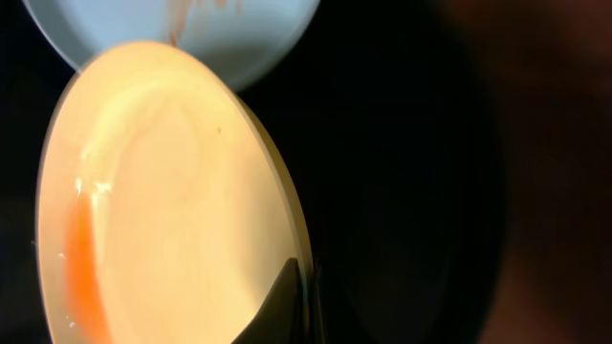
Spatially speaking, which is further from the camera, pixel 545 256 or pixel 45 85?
pixel 45 85

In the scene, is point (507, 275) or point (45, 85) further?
point (45, 85)

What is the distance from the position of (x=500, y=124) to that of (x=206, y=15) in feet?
0.630

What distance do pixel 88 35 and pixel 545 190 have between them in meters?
0.295

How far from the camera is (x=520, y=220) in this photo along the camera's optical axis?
0.573ft

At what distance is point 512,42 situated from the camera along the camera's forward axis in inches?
7.25

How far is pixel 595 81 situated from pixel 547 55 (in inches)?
1.17

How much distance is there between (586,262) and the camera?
170 millimetres

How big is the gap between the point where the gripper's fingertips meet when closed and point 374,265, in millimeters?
97

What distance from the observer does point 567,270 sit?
6.72 inches

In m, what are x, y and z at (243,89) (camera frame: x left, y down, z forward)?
(0.037, -0.050, 0.190)

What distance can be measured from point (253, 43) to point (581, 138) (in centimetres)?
19.9

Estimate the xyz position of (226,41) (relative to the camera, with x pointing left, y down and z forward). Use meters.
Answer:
(0.048, -0.080, 0.192)

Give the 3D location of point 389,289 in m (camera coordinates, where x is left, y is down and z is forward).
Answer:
(-0.050, 0.068, 0.178)

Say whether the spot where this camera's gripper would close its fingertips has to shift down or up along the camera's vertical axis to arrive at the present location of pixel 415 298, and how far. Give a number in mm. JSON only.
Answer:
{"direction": "down", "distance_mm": 38}

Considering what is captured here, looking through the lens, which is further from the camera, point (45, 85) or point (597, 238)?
point (45, 85)

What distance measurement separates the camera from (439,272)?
176mm

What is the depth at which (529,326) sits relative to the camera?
0.170 meters

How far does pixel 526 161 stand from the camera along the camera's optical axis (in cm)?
17.7

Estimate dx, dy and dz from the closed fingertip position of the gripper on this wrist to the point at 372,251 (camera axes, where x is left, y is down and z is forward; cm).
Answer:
(-4.1, 1.2, 8.6)

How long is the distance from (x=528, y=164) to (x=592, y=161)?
0.035 metres

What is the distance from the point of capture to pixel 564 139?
0.177 meters

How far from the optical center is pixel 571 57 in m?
0.181

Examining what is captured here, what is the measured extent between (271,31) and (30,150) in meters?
0.180

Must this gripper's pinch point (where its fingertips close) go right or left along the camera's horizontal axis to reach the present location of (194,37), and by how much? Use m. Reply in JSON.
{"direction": "left", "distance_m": 0.069}
